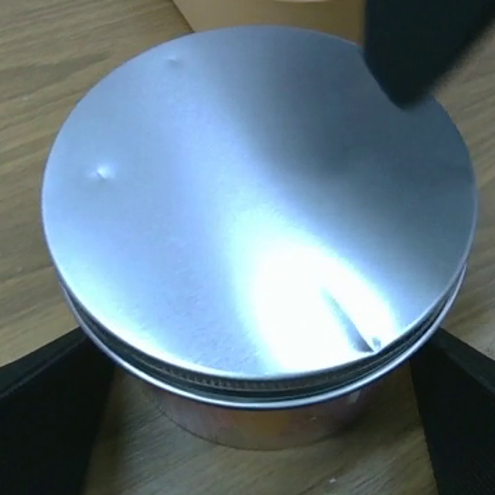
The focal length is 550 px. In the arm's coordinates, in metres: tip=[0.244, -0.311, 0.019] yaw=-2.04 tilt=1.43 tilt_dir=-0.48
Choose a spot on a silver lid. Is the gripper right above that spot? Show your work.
Silver lid: at (257, 225)
Where the gripper would land: (258, 332)
Error right in the image ≈ 0.000 m
Error up in the image ≈ -0.006 m, ignoring height (the point only appears above the landing spot because of the viewpoint)
Image right, in the arm's axes = (cos(yaw), sin(yaw)) = (cos(-2.04), sin(-2.04)) = (-0.452, -0.892)
Image up, in the arm's axes = (-sin(yaw), cos(yaw)) = (0.892, -0.452)
Move = error right × image right + error up × image up = 0.000 × (-0.452, -0.892) + (-0.006) × (0.892, -0.452) = (-0.005, 0.003) m
Goal = tip + move = (0.244, -0.311) + (-0.005, 0.003) = (0.239, -0.308) m
Distance to move = √((-0.005)² + 0.003²) = 0.006 m
Lined up (within 0.02 m)? 0.006 < 0.02, so yes
